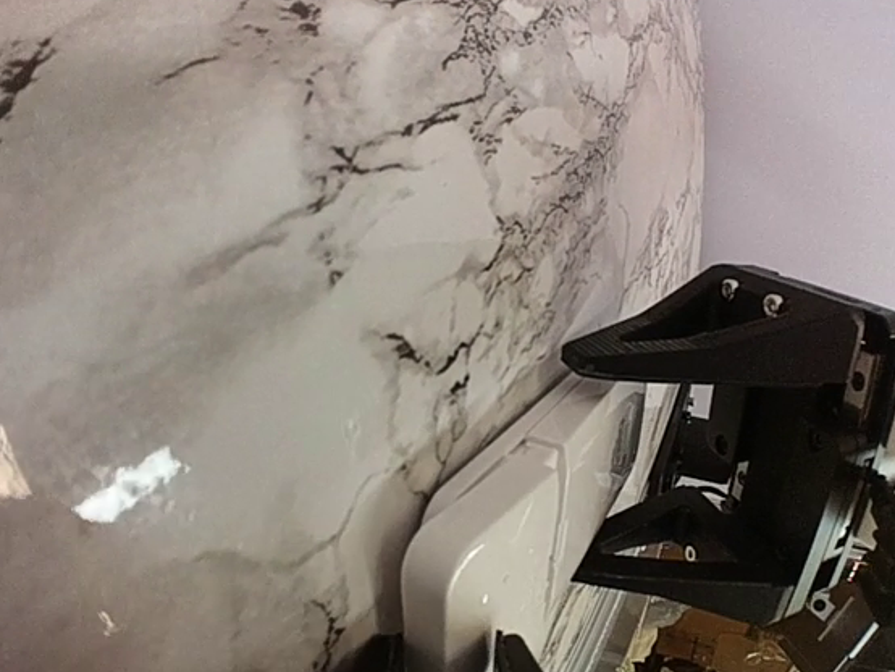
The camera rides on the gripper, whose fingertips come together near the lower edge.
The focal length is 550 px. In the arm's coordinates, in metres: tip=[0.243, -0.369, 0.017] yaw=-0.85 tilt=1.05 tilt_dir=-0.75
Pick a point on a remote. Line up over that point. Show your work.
Remote: pixel (517, 517)
Spot straight below the gripper: (449, 658)
Offset right in the picture ≈ 0.016 m
Offset up in the picture ≈ 0.024 m
Picture right, in the arm's axes = (cos(yaw), sin(yaw)) = (cos(-0.85), sin(-0.85)) = (0.660, -0.751)
Picture up, in the arm's axes = (-sin(yaw), cos(yaw)) = (0.751, 0.660)
Move = offset right × picture right + offset up × picture up = 0.016 × (0.660, -0.751) + 0.024 × (0.751, 0.660) = (0.029, 0.004) m
Target = tip + move = (0.243, -0.369) + (0.029, 0.004) = (0.272, -0.365) m
Length of the move = √(0.029² + 0.004²) = 0.029 m
Already lined up (within 0.02 m)? 0.029 ≥ 0.02, so no
